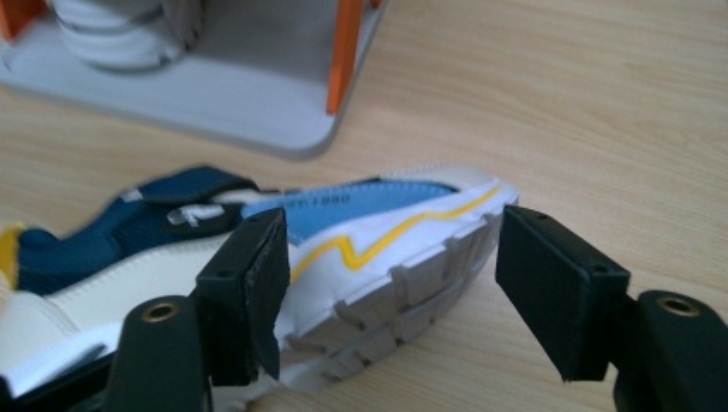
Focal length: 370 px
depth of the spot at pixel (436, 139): 0.240m
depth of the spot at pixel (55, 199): 0.218m
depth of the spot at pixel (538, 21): 0.292m
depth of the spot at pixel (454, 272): 0.141m
